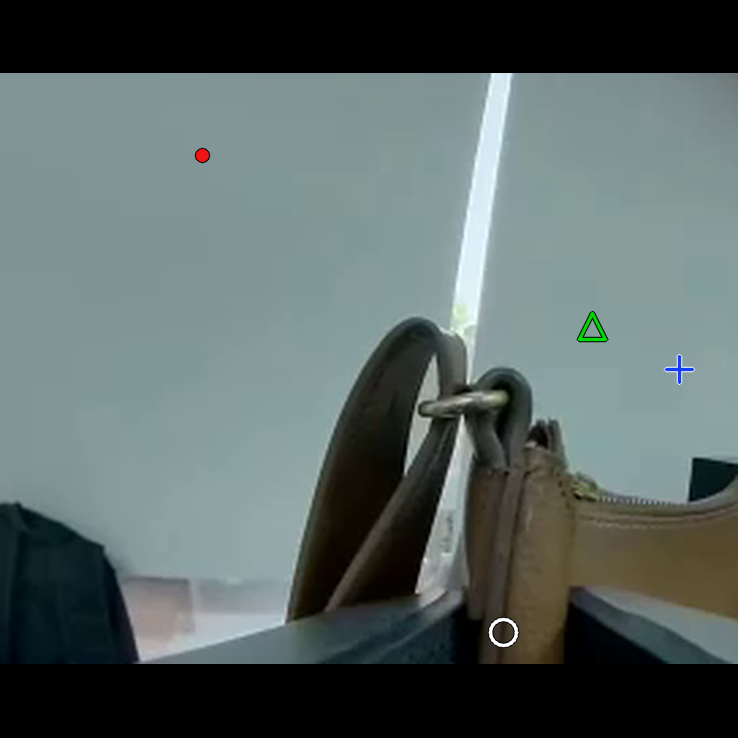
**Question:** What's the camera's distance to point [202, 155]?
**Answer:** about 67.2 cm

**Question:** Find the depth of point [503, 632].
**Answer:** about 8.0 cm

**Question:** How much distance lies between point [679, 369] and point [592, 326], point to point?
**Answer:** about 32.2 cm

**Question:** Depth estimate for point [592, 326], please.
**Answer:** about 79.3 cm

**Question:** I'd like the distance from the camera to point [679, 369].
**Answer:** about 84.1 cm

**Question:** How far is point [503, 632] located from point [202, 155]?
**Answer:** about 78.9 cm

